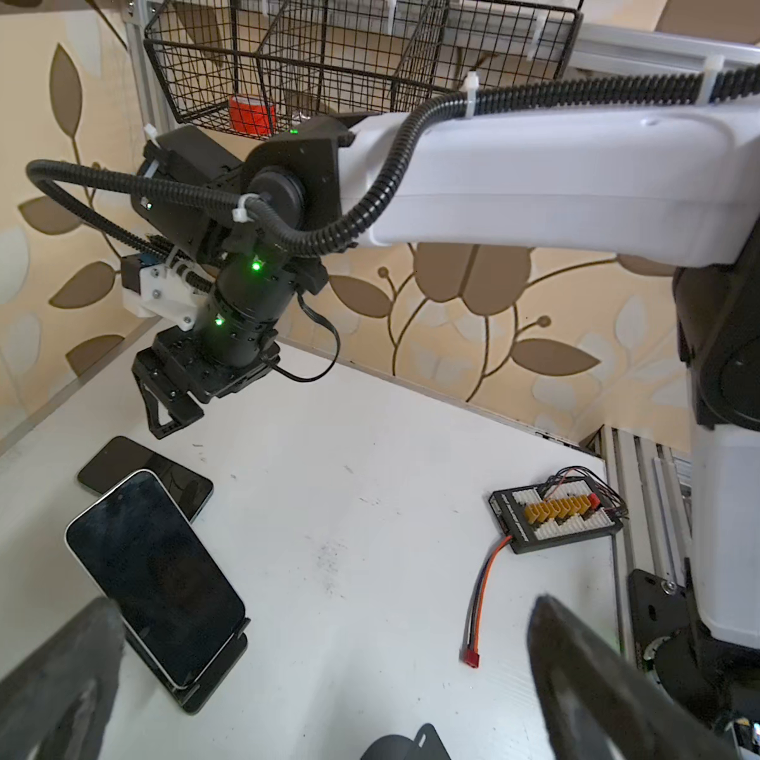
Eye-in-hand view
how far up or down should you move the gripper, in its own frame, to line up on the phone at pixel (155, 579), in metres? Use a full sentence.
For the arm to point straight at the phone at pixel (155, 579), its up/down shift in the gripper frame is 0.179 metres down.

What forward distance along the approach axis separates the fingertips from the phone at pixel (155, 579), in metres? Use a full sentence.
Along the tool axis, the phone at pixel (155, 579) sits beyond the tool tip by 0.155 metres.

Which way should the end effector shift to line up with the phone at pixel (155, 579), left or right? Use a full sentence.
To bring the tool in line with the phone at pixel (155, 579), nudge it left.

